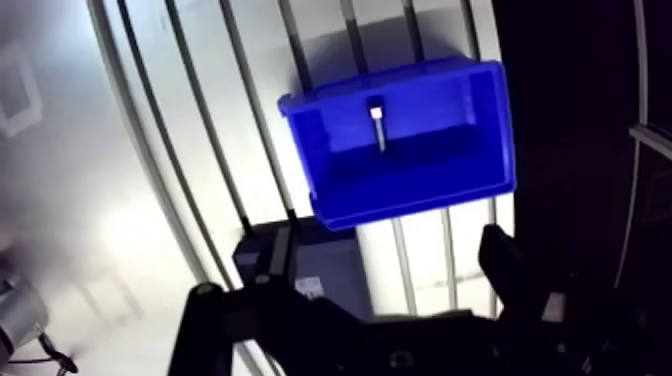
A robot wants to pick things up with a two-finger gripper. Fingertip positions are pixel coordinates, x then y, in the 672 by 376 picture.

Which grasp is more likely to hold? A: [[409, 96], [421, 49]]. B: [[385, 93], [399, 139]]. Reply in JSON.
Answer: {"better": "A", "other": "too_narrow"}

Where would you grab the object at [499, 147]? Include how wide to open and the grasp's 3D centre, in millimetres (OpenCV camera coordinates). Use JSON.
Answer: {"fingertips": [[402, 46], [415, 102]], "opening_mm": 43, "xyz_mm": [64, -86, 268]}

